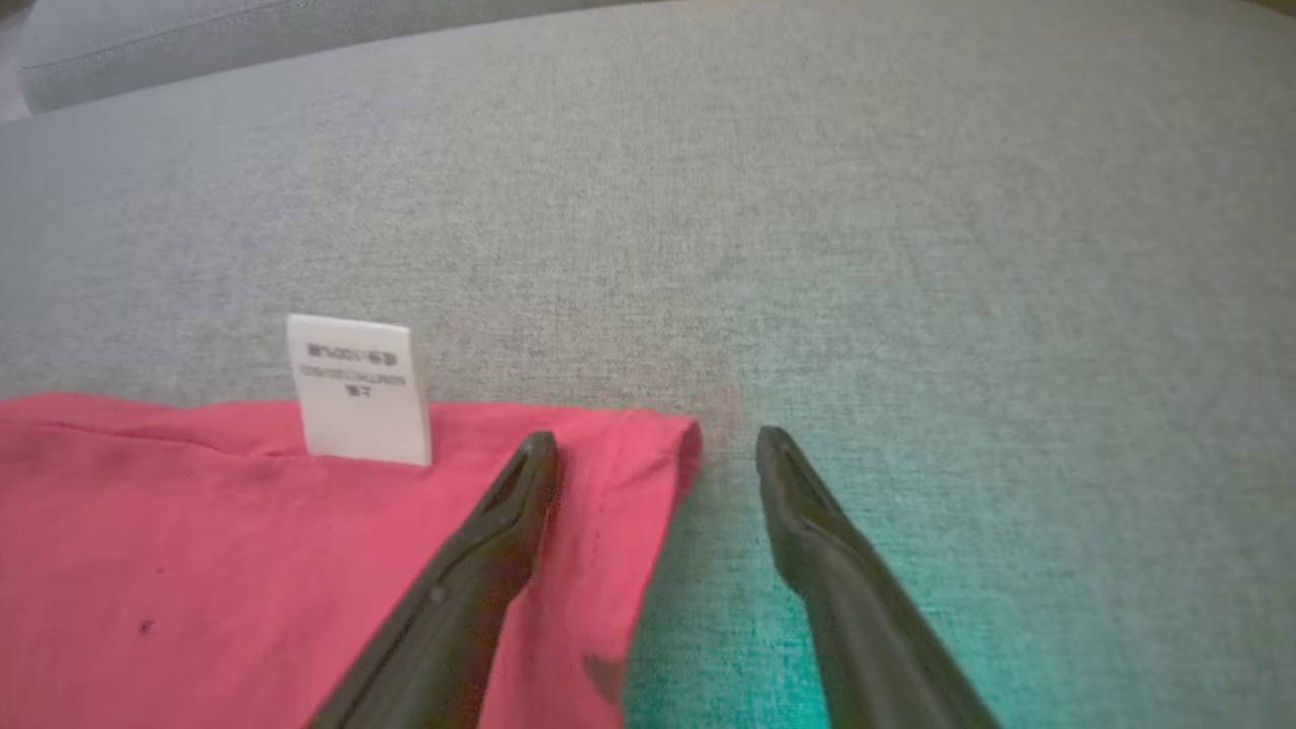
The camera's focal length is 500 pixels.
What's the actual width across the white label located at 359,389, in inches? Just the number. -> 1.0
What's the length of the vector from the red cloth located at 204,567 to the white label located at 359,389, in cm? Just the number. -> 5.4
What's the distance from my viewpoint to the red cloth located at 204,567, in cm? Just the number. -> 10.4
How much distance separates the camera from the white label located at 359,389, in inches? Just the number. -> 3.9
